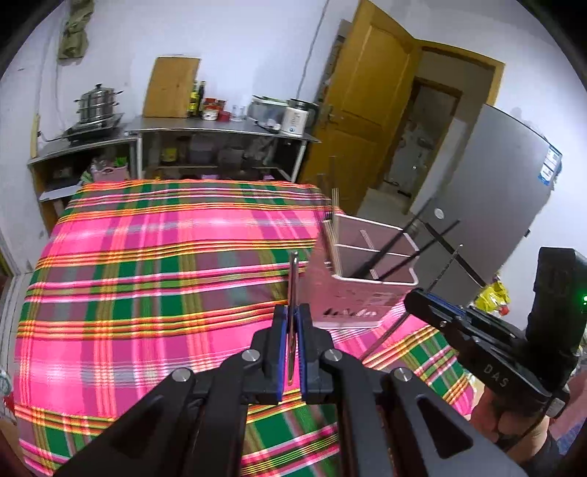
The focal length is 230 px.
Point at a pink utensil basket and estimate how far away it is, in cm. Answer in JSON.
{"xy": [341, 302], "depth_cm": 28.8}
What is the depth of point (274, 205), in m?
0.564
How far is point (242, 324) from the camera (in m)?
0.291
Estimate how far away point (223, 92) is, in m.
1.214
